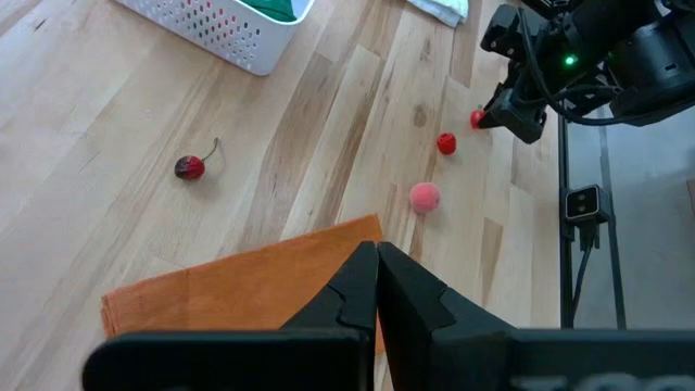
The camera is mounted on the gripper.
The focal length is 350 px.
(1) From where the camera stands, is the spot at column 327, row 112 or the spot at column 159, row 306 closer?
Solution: The closer one is the spot at column 159, row 306.
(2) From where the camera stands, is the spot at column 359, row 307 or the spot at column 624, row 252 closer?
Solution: The closer one is the spot at column 359, row 307.
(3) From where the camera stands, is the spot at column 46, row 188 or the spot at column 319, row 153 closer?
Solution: The closer one is the spot at column 46, row 188.
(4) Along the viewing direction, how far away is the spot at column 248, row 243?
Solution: It's 30.4cm away.
